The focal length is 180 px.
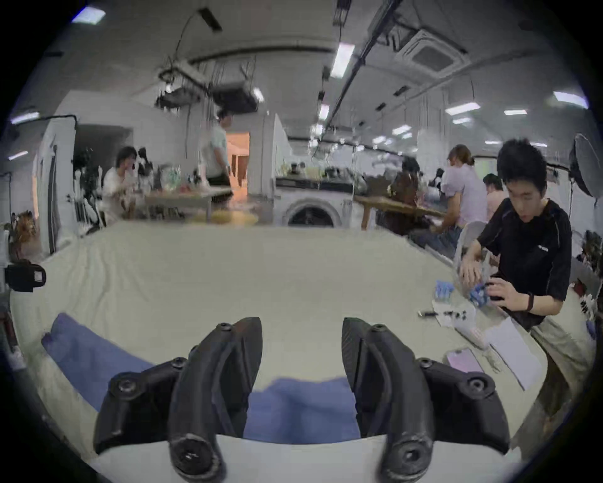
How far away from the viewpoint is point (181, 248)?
60.5 cm

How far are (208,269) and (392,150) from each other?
29.242 feet

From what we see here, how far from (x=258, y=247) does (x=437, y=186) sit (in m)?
4.137

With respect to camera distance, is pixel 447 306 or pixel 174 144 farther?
pixel 174 144

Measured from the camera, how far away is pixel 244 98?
3.974 meters

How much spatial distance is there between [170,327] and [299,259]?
1.420 feet

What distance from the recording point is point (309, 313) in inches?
13.95

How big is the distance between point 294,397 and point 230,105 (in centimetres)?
634.6

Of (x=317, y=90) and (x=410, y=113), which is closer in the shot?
(x=410, y=113)

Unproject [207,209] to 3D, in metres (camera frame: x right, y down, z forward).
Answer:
(-0.733, -0.249, 1.254)

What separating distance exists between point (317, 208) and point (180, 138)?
610.5 cm

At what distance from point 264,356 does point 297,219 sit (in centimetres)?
115.4

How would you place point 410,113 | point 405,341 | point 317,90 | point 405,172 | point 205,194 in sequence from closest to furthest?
point 405,341 → point 205,194 → point 405,172 → point 410,113 → point 317,90

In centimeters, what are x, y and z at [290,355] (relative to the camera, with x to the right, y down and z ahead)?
(-1.8, 18.6, 25.4)

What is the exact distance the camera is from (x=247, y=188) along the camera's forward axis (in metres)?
5.963

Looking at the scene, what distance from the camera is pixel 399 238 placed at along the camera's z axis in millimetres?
949

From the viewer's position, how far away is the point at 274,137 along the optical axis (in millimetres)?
5534

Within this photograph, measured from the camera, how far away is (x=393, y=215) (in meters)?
1.817

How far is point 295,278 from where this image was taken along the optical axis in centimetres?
48.8

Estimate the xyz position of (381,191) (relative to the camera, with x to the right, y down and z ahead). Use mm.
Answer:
(757, -479, 1542)

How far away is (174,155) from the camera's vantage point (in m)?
4.361

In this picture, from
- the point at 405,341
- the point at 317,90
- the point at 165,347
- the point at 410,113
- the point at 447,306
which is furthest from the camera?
the point at 317,90

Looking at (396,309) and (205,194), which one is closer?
(396,309)
